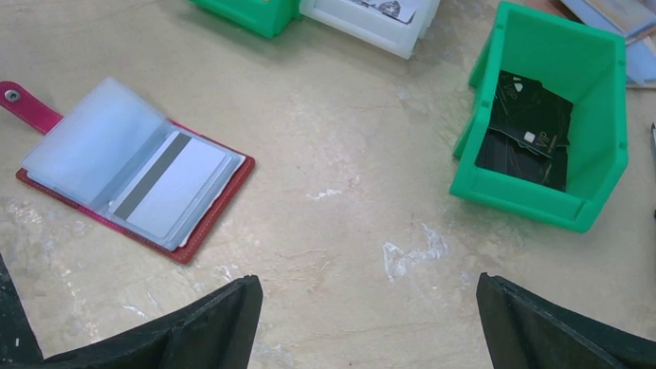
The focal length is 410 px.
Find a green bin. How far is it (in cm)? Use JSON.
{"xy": [542, 46], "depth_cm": 39.2}
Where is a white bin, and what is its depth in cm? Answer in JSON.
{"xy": [393, 36], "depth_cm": 39.4}
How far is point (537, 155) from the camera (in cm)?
38.9
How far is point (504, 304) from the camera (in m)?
0.120
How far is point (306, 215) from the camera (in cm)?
34.8
